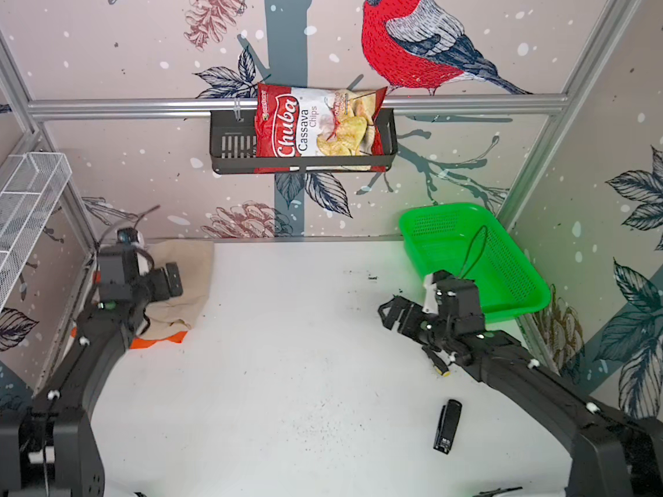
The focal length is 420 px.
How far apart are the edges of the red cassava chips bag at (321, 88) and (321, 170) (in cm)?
16.4
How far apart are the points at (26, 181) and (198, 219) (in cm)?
44.9
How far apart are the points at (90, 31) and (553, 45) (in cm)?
94.3
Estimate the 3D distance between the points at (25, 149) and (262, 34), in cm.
56.7
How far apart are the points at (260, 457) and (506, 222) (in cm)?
91.8
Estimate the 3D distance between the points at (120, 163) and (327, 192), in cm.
55.2
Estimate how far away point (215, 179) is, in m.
1.14
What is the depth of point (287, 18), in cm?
84.6
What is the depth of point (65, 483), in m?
0.43
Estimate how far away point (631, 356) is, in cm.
79.8
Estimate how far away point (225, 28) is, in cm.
85.6
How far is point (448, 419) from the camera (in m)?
0.86
